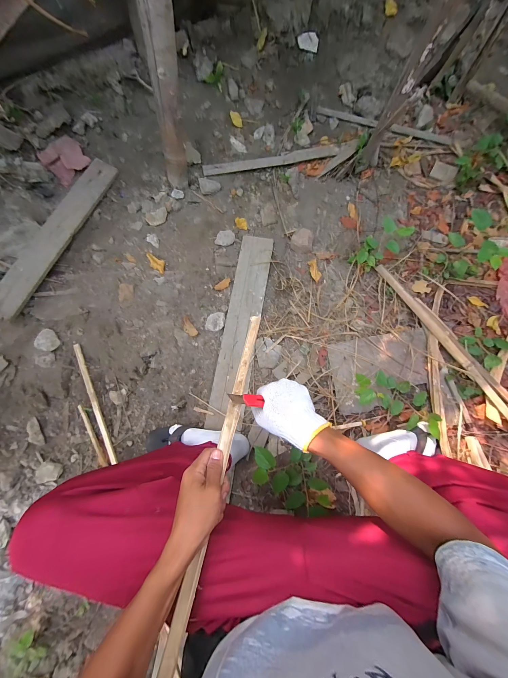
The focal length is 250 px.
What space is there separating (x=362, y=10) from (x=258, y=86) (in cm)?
45.4

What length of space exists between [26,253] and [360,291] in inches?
41.41

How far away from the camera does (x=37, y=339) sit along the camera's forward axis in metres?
0.75

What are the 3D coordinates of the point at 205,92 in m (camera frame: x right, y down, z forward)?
(-0.178, -0.905, 0.927)

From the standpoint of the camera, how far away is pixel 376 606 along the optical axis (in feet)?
1.10

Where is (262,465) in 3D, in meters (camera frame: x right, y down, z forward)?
(0.022, 0.304, 0.609)

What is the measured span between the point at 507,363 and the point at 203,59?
1451 mm

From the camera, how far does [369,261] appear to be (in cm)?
82.6

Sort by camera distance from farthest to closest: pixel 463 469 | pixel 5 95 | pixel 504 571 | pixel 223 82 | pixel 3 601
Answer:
pixel 223 82 → pixel 5 95 → pixel 3 601 → pixel 463 469 → pixel 504 571

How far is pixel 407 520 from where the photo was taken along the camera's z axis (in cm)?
34.3

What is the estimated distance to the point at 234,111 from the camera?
3.093 ft

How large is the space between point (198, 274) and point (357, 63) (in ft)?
3.36

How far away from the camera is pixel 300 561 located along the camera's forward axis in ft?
1.27

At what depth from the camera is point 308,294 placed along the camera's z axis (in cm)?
83.8

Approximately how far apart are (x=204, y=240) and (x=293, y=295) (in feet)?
1.17

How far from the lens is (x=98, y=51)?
83.0 cm

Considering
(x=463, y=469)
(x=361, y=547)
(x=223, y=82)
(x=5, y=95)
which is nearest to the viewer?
(x=361, y=547)

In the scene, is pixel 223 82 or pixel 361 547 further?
pixel 223 82

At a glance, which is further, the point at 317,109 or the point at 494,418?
the point at 317,109

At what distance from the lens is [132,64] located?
0.84 m

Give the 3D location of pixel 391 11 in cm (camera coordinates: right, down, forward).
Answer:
(50.9, -121.6, 93.9)

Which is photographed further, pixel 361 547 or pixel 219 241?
pixel 219 241

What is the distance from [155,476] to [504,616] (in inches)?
18.57
